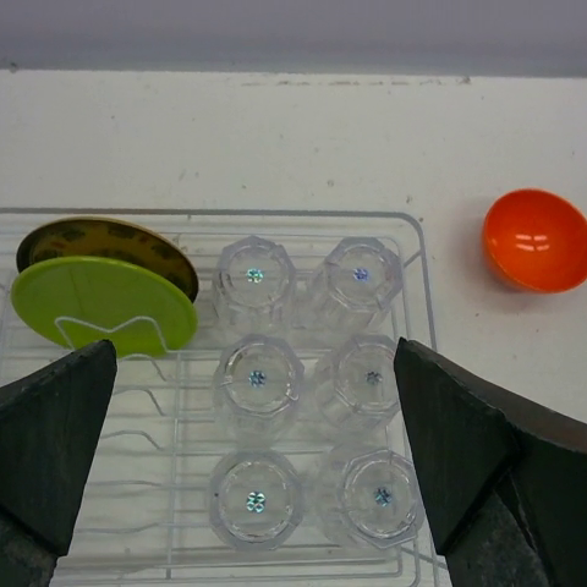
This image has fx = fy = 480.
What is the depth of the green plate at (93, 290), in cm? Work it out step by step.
True size ~ 14.5 cm
Opposite edges: (13, 289), (197, 322)
Size in the image = sqrt((197 - 13)**2 + (322 - 289)**2) = 187 px
Depth = focal length * true size / size in the image = 480 * 14.5 / 187 = 37.2 cm
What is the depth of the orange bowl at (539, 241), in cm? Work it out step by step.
True size ~ 10.6 cm
Opposite edges: (539, 190), (539, 291)
Size in the image = 291 - 190 = 101 px
Depth = focal length * true size / size in the image = 480 * 10.6 / 101 = 50.4 cm
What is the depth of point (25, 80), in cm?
57.0
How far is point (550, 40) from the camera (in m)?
0.589
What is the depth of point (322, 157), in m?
0.551
